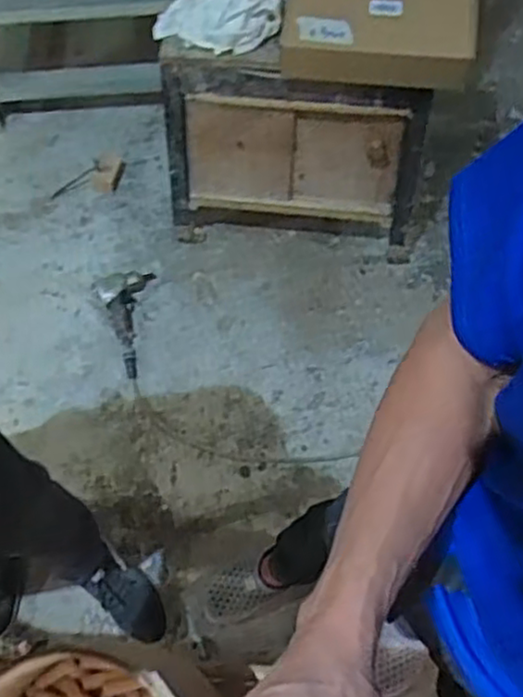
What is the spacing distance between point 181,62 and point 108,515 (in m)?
0.89

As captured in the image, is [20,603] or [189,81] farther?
[20,603]

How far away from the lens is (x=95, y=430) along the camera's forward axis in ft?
4.99

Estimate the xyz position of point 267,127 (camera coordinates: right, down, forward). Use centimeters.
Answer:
(1.1, -40.9, 133.0)

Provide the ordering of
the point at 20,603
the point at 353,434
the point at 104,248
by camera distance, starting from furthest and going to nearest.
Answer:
the point at 104,248 > the point at 353,434 > the point at 20,603

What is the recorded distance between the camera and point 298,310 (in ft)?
5.34

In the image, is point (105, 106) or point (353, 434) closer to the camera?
point (353, 434)

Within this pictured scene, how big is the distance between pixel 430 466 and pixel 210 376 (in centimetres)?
113.2

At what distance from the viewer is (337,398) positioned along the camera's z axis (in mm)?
1555

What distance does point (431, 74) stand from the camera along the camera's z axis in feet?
3.85

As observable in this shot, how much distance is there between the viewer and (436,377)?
18.78 inches

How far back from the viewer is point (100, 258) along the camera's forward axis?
1.67 metres

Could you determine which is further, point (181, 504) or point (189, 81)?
point (181, 504)

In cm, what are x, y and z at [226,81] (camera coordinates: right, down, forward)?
(-6.2, -46.2, 124.1)

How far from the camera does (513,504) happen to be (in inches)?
16.00

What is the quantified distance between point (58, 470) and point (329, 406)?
1.947 feet

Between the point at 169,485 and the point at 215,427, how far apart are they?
156 mm

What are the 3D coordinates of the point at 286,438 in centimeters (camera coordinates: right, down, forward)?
(5.2, 19.2, 151.9)

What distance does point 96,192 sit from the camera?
1.71 m

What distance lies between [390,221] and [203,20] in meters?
0.58

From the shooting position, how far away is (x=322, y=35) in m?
1.15

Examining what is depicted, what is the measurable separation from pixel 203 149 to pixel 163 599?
0.88m

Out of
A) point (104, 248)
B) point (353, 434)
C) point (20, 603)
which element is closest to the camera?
point (20, 603)
